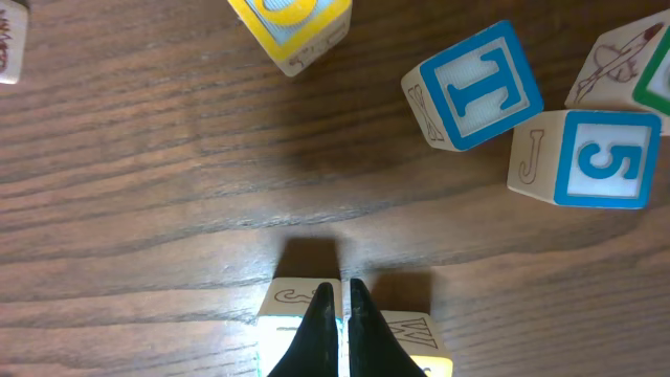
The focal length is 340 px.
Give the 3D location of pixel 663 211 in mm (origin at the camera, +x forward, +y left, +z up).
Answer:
(138, -136, -10)

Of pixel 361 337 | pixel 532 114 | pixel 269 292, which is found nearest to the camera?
pixel 361 337

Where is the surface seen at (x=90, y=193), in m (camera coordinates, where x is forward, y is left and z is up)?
(0.140, 0.100, -0.003)

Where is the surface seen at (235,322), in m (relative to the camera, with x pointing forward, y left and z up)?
(0.148, 0.042, -0.059)

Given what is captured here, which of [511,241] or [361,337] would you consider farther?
[511,241]

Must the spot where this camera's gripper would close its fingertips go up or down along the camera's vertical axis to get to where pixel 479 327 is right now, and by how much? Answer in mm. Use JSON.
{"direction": "down", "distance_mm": 26}

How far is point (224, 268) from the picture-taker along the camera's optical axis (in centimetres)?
14.4

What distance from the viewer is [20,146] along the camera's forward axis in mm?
138

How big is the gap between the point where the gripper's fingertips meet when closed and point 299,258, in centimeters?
5.0

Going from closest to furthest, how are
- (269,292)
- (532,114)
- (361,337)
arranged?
(361,337)
(532,114)
(269,292)

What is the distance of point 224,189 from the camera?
0.456 feet

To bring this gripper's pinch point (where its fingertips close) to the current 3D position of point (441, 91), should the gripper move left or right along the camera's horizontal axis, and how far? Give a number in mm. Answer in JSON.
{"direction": "right", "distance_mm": 33}

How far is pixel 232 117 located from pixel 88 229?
79 mm

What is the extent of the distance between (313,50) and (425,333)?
0.11m

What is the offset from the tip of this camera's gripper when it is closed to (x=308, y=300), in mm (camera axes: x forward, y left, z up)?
(29, 8, -6)

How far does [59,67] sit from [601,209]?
22.6 cm

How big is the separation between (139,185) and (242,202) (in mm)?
43

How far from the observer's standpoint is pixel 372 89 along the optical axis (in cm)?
13.2

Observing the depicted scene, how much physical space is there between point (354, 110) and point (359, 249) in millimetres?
57

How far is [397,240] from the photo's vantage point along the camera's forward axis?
0.14m

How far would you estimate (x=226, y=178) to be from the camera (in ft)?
0.45

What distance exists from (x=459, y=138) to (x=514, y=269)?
73 mm

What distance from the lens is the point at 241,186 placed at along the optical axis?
139 mm

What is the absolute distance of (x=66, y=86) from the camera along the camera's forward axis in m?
0.13

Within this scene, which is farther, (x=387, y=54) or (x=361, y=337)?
(x=387, y=54)

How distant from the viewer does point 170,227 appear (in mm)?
142

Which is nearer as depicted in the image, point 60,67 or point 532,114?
point 532,114
